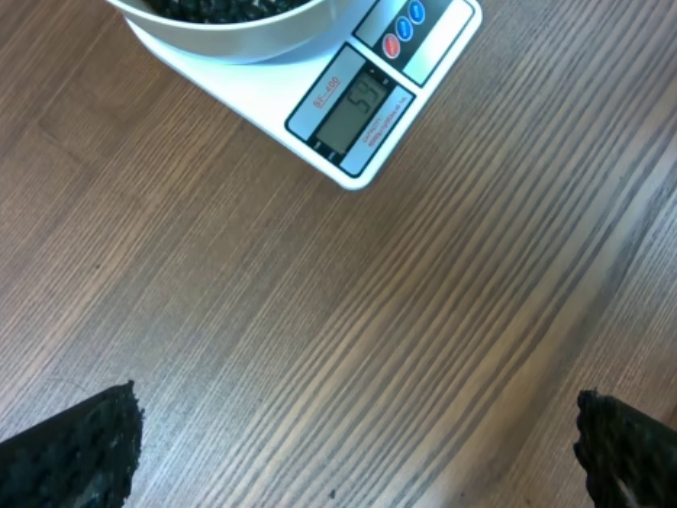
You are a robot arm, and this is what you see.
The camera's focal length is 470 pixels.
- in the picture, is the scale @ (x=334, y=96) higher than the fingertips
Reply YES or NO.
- YES.
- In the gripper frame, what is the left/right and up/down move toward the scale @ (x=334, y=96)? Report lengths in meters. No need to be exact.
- The gripper should go 0.02 m to the left and 0.03 m up.
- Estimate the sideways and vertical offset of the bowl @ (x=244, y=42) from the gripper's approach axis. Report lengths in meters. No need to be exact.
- The in-plane displacement from the gripper axis to the bowl @ (x=244, y=42) amounts to 0.06 m to the left and 0.06 m up.
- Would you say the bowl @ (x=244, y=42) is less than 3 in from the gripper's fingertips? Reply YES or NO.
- NO.
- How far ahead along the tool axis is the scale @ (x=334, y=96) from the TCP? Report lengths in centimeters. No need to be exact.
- That'd be 23 cm.
